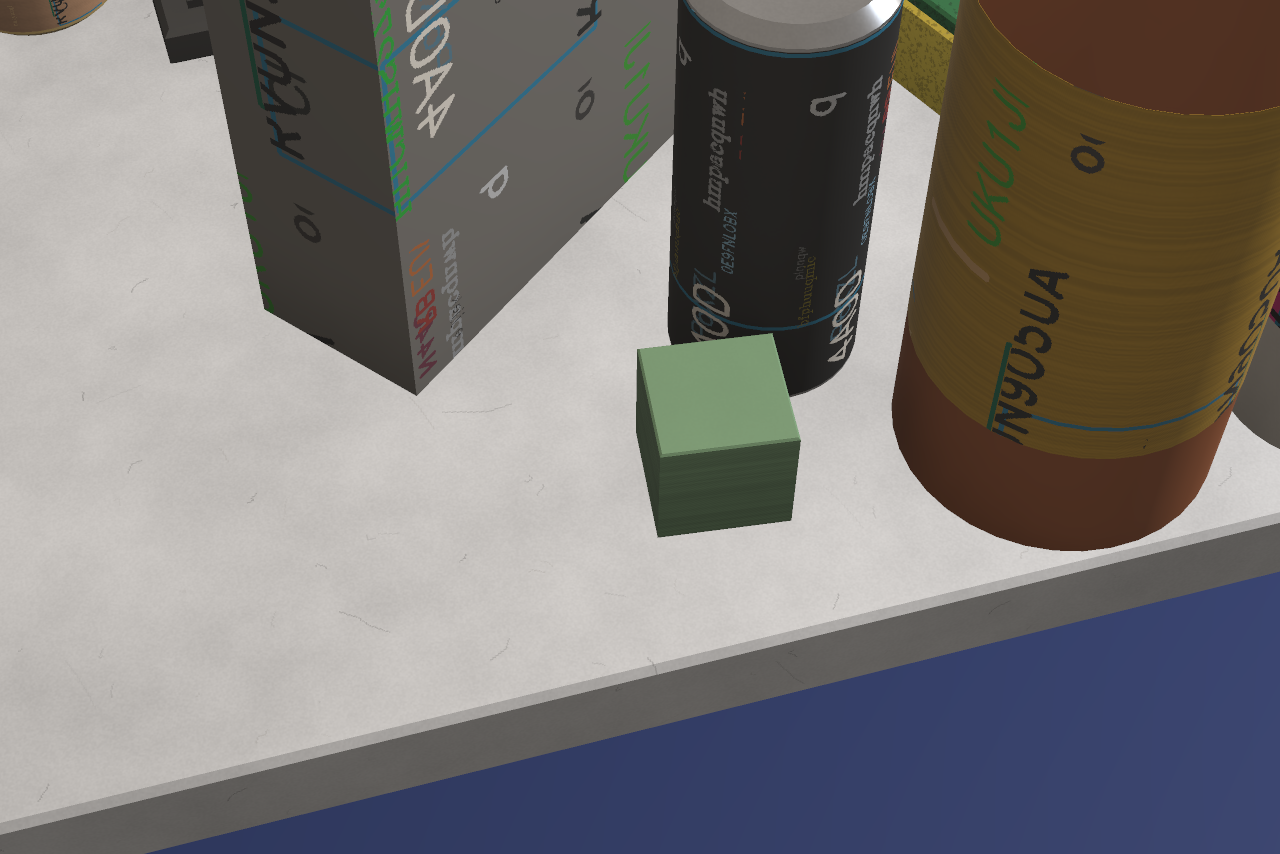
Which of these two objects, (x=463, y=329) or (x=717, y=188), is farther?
(x=463, y=329)

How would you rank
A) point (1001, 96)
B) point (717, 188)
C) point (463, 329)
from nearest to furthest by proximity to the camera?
1. point (1001, 96)
2. point (717, 188)
3. point (463, 329)

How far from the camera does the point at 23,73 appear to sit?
0.647 meters

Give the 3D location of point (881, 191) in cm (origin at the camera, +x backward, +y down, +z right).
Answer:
(-61.9, -7.1, 7.3)

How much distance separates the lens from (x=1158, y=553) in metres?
0.541

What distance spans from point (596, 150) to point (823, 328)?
0.093 metres

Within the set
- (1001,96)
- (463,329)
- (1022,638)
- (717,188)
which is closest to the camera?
(1001,96)

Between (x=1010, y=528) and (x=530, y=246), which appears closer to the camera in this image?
(x=1010, y=528)

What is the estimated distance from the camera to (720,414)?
0.519m

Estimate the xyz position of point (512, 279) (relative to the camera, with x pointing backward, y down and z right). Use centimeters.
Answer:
(-58.4, -4.2, -3.6)

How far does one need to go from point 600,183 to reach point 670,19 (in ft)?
0.169

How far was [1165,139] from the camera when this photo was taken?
1.385ft

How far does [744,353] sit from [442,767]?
13.1 centimetres

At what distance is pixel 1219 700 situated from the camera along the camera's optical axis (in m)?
1.235

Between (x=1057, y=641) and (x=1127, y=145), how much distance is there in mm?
869

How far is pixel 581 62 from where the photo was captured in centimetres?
55.8

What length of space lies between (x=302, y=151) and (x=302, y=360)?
7.8 centimetres

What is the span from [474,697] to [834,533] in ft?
0.345

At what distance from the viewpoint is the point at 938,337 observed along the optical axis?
1.671 feet

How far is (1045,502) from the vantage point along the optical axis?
0.523m

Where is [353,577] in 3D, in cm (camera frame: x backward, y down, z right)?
(-53.1, 3.9, -7.4)

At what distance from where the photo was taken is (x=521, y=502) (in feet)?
1.791

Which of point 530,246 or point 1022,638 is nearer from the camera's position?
point 530,246
